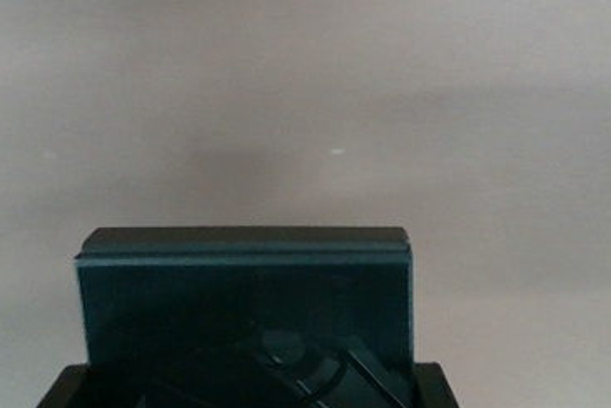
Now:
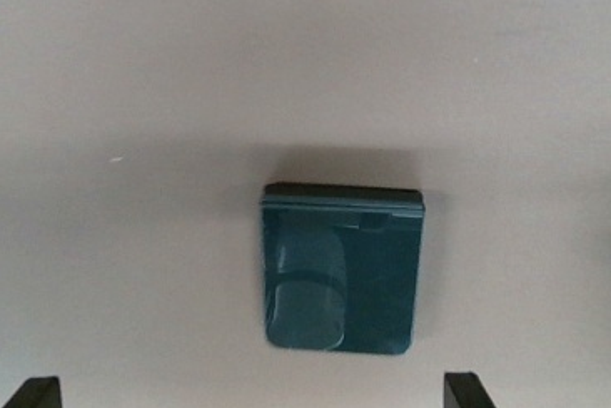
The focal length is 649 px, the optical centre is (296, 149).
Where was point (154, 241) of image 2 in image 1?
hidden
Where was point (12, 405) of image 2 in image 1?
on the gripper
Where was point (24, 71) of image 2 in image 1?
[222, 55]
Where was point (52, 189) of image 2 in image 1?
[255, 201]
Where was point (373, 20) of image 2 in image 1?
out of view
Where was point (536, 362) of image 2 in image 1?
out of view
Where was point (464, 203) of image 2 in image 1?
out of view
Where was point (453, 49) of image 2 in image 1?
out of view
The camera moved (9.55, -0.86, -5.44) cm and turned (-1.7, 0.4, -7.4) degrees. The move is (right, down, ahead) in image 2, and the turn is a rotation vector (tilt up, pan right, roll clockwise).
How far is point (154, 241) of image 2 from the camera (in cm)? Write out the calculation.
In image 1: hidden, so can't triangulate
Estimated depth ≈ 31.0 cm
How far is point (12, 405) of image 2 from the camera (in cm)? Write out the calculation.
In image 1: it moves with the camera, so can't triangulate
Estimated depth ≈ 13.3 cm
